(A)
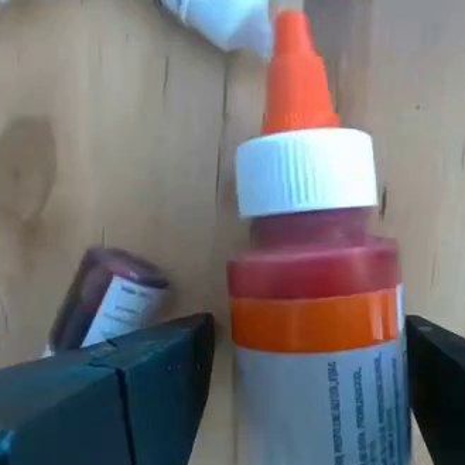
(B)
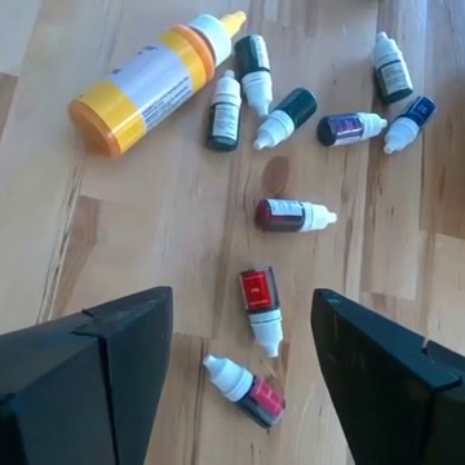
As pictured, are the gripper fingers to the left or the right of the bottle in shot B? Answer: right
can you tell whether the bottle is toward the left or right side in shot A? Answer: right
